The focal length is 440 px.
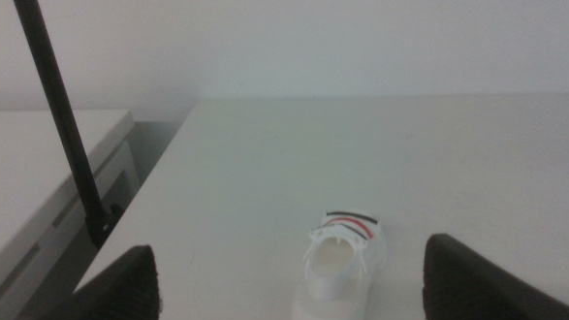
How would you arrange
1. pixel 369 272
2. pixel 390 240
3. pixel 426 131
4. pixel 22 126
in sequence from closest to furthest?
pixel 369 272
pixel 390 240
pixel 426 131
pixel 22 126

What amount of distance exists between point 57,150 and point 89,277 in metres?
0.241

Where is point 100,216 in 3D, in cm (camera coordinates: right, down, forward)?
(-20.5, 6.3, 48.8)

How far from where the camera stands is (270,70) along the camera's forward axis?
2.073 ft

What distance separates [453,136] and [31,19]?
1.546 ft

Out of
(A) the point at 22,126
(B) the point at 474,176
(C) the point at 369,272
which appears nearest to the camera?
(C) the point at 369,272

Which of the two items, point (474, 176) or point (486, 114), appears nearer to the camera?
point (474, 176)

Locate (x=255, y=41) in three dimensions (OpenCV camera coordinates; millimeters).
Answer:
(-41, -166, 614)

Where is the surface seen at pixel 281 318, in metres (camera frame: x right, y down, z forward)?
(-0.002, 0.112, 0.311)

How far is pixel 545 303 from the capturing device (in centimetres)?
8.3

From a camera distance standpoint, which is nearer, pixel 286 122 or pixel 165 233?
pixel 165 233

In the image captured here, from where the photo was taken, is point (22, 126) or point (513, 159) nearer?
point (513, 159)

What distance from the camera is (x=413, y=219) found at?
0.400 metres

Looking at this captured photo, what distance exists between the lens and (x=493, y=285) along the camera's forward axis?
0.089 metres

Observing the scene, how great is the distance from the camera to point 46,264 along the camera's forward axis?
437 mm

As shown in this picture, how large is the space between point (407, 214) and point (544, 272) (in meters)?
0.114

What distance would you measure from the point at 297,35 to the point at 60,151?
33.9cm

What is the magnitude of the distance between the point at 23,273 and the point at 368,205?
329mm

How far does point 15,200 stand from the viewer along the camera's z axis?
44.7 cm

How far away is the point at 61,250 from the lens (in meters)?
0.461

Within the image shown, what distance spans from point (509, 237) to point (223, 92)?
0.432m

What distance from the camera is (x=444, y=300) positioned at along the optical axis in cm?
10.7

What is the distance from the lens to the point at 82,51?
2.112 feet
